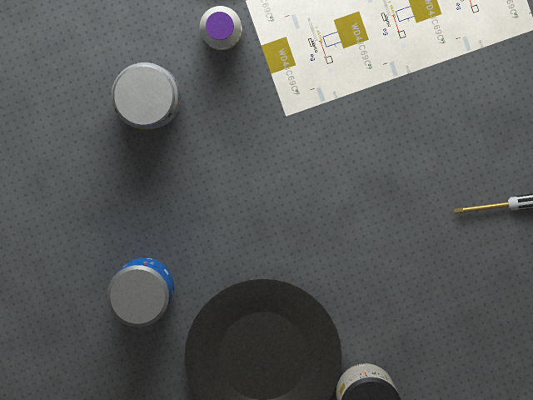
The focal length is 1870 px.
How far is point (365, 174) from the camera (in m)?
2.103
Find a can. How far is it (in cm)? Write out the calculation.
Pixel: (140, 292)
Edges: (119, 271), (162, 314)
Apparent size = √((162 − 119)² + (314 − 271)²) = 61 px
True size ≈ 6.4 cm
Distance from the camera = focal length × true size / apparent size = 1870 × 6.4 / 61 = 196.2 cm
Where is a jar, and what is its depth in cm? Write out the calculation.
Pixel: (146, 96)
Edges: (112, 95), (181, 95)
Apparent size = 181 − 112 = 69 px
True size ≈ 7.5 cm
Distance from the camera = focal length × true size / apparent size = 1870 × 7.5 / 69 = 203.3 cm
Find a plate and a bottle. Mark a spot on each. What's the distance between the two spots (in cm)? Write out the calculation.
Plate: pixel (262, 345), depth ≈ 210.7 cm
Bottle: pixel (221, 27), depth ≈ 200.5 cm
Difference across the image ≈ 35.0 cm
Depth difference = 210.7 − 200.5 = 10.2 cm
Distance = √(difference across the image² + depth difference²) = √(35.0² + 10.2²) = 36.5 cm
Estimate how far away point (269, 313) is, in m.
2.106
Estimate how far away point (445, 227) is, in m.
2.106
